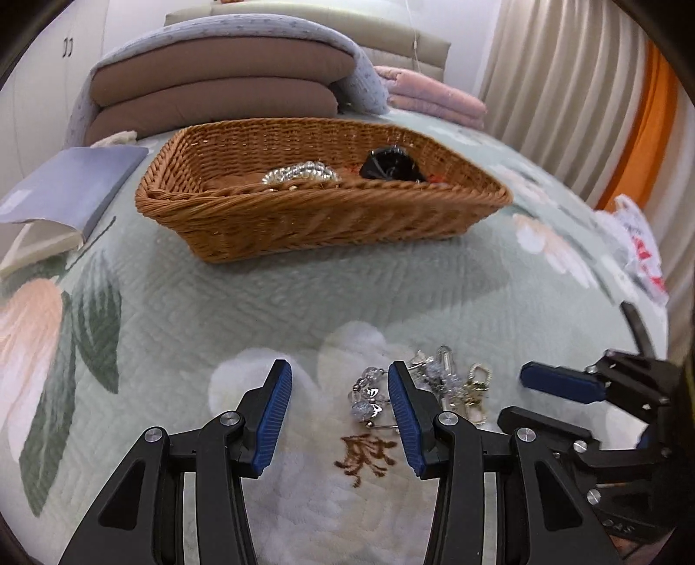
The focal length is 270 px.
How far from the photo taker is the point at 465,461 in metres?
0.057

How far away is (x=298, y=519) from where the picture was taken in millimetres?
81

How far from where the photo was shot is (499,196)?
18.3cm

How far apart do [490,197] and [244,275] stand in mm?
189

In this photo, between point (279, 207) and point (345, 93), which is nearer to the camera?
point (279, 207)

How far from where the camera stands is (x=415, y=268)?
0.196 meters

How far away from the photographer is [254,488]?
8.7 cm

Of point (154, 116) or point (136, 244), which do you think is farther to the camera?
point (154, 116)

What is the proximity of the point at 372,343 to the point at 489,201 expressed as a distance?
5.51 inches

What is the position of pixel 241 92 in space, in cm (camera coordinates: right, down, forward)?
(-21.7, -44.1, 42.3)

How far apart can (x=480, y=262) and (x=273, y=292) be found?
0.180 metres

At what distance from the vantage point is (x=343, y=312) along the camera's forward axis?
15.8cm

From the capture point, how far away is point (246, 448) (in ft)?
0.224

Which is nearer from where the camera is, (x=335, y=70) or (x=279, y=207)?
(x=279, y=207)

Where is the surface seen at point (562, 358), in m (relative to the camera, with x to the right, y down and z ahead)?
(0.179, 0.049, 0.159)

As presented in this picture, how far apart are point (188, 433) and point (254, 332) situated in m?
0.074

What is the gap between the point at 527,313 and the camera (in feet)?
0.610

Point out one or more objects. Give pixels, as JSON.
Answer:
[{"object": "basket", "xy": [322, 213]}]
